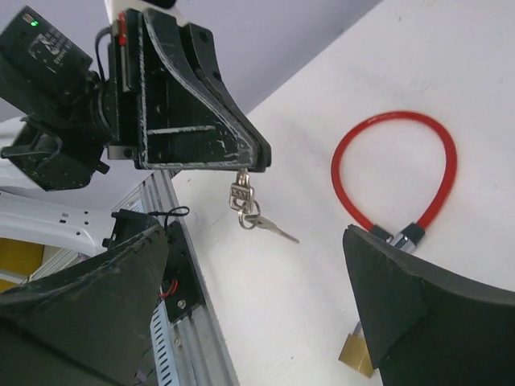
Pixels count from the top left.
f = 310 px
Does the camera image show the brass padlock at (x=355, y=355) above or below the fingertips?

below

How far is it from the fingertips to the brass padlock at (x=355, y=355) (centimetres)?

26.4

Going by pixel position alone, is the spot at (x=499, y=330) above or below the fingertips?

below

